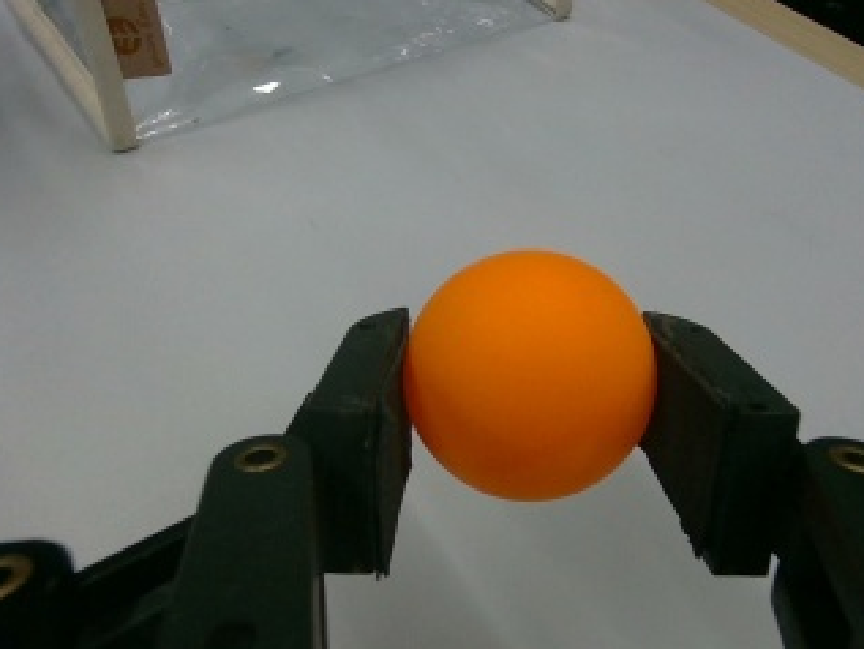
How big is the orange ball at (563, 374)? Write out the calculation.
Actual span ≈ 3.5 cm
Edges: (404, 374), (655, 374)
Span in the image = 655 - 404 = 251 px
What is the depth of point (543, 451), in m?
0.075
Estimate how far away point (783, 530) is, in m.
0.071
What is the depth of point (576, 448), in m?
0.075
